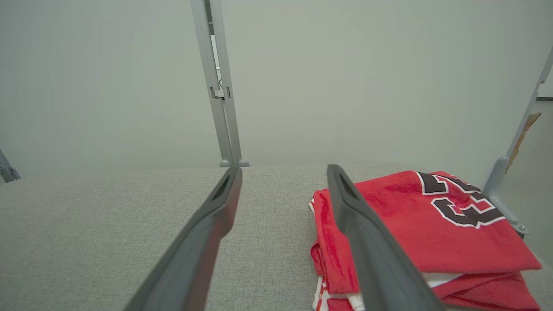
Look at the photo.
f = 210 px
Operator: how far away is point [204, 84] from point [46, 55]
(Unit: centimeters) Number only.
Robot: 55.1
Operator: Any garment in view?
Robot: yes
Operator: From the camera, how far is point [486, 95] (centimeters)? Number only.
Robot: 64.4
